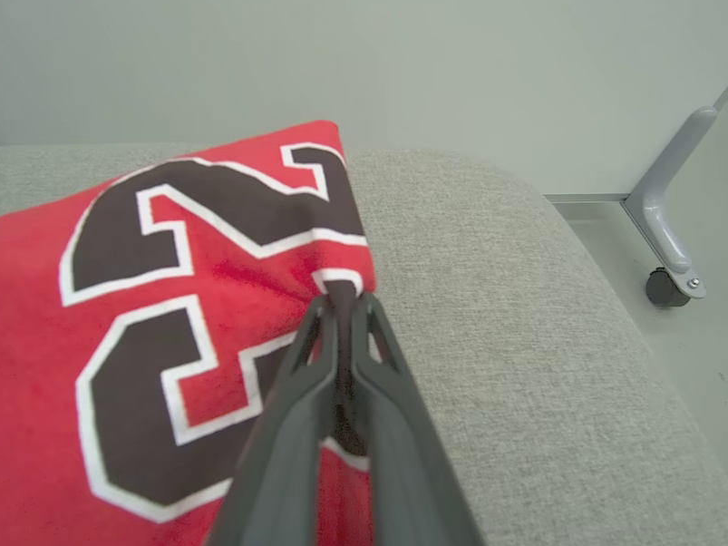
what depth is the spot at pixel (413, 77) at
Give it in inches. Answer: 21.0 in
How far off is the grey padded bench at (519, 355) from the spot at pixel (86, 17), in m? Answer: 0.485 m
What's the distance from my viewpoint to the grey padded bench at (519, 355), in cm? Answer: 20.3 cm
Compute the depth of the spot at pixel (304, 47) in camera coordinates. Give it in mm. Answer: 477 mm
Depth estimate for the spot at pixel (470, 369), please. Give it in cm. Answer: 19.2 cm
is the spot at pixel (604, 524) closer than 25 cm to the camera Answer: Yes
